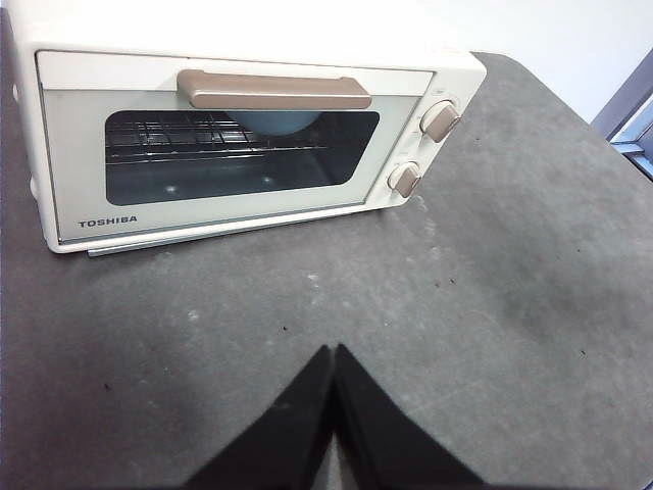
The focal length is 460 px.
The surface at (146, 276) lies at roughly 41.1 cm from the camera.
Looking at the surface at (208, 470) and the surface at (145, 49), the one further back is the surface at (145, 49).
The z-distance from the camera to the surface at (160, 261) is 42.5 cm.
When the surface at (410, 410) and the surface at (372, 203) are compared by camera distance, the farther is the surface at (372, 203).
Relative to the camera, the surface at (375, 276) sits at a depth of 50.5 cm.
